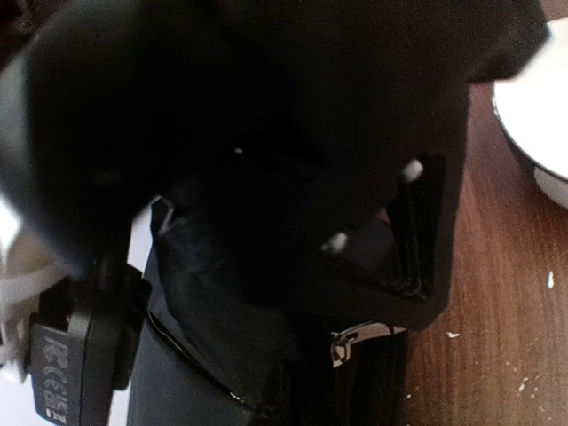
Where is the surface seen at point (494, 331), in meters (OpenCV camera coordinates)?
(0.119, 0.064, 0.139)

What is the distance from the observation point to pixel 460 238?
0.585ft

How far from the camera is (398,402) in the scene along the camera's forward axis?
163 millimetres

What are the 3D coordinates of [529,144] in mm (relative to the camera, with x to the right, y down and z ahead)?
(109, -36, 104)

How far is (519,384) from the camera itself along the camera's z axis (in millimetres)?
114

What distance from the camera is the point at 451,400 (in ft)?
0.458

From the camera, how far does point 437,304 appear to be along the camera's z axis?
3.49 inches

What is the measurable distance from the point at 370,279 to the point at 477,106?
8.32 inches

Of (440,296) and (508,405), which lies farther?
(508,405)

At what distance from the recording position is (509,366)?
0.405ft

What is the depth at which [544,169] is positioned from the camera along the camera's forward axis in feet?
0.317

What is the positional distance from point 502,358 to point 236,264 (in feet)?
0.554

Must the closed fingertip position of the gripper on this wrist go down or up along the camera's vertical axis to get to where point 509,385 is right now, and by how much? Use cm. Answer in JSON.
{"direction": "down", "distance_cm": 3.8}

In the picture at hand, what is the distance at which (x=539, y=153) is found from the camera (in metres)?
0.100

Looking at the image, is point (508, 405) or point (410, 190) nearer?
point (410, 190)

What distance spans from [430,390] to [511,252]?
99mm

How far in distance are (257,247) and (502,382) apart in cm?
17.0

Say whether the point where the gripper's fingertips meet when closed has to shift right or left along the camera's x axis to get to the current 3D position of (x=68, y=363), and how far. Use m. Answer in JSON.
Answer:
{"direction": "left", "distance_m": 0.049}

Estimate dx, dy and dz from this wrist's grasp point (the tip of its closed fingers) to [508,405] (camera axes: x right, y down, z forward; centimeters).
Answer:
(11.9, 4.8, 2.0)

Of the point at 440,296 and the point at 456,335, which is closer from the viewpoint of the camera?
the point at 440,296

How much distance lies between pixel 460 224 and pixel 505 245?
36mm

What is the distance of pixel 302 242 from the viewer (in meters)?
0.049

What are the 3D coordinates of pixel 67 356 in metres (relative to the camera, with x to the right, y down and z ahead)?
(-0.048, 0.029, 0.047)

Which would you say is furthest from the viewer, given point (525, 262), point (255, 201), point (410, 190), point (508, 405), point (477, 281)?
point (477, 281)

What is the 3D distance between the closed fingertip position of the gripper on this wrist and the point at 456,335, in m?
0.120

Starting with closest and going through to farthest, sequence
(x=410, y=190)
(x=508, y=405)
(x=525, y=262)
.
(x=410, y=190) → (x=508, y=405) → (x=525, y=262)
